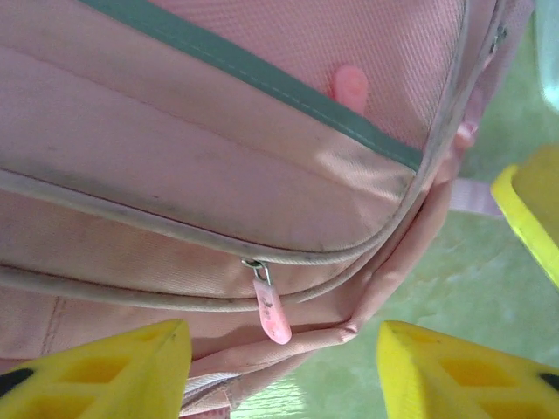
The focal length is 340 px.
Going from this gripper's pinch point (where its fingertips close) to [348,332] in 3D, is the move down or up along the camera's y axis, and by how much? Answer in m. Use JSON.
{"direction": "down", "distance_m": 0.028}

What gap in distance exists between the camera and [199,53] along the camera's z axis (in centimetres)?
10.3

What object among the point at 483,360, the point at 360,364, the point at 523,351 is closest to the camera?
the point at 483,360

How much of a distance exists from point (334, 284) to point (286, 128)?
3.08 inches

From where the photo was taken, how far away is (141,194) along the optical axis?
0.309 feet

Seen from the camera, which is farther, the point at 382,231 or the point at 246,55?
the point at 382,231

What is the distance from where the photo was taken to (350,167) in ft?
0.413

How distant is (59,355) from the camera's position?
0.070m

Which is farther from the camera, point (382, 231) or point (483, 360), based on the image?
point (382, 231)

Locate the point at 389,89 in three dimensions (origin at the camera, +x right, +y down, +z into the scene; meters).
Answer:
(0.044, -0.048, 0.137)

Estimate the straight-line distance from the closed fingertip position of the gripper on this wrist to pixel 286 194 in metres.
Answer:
0.041

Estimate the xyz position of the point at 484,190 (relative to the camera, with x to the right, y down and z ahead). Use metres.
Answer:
(0.178, -0.016, 0.297)

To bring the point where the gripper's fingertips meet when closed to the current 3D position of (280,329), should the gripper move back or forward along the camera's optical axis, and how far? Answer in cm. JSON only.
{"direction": "forward", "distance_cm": 3.8}

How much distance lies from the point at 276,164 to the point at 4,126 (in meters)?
0.074

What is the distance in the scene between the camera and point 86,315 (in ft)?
0.395

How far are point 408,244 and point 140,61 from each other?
0.144 meters

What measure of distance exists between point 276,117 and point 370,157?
40mm

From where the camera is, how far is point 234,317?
14.3 centimetres

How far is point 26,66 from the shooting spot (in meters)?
0.088

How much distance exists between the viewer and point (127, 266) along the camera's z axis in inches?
4.45

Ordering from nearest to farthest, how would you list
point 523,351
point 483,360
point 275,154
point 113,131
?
point 483,360 → point 113,131 → point 275,154 → point 523,351

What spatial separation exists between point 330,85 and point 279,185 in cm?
4.2

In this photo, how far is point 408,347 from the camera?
74mm

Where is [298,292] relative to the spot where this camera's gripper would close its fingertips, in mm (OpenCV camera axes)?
(7, 6, 53)

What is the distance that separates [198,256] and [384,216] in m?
0.072

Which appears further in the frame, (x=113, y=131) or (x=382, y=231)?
(x=382, y=231)

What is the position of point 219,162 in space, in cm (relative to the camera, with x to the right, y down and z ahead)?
(-1.9, -1.4, 10.7)
